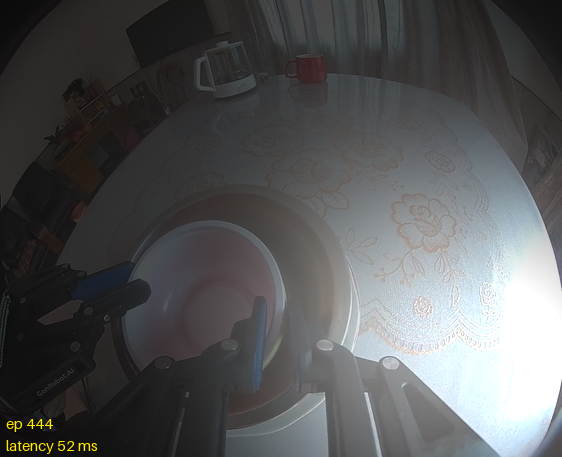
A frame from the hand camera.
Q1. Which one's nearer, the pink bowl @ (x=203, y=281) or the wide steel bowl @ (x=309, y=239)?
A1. wide steel bowl

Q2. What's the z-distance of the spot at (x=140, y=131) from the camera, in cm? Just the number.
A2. 194.1

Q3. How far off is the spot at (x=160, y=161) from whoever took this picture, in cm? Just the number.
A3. 36.9

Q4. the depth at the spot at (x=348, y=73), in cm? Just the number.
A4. 120.1

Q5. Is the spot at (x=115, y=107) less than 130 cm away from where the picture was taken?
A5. no

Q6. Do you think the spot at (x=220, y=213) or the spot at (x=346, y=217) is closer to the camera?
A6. spot at (x=220, y=213)

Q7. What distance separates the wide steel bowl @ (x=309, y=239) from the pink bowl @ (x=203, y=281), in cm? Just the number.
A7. 9.0

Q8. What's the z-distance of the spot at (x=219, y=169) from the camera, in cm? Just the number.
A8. 30.8

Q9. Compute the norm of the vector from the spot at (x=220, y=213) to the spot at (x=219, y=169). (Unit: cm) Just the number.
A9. 17.0

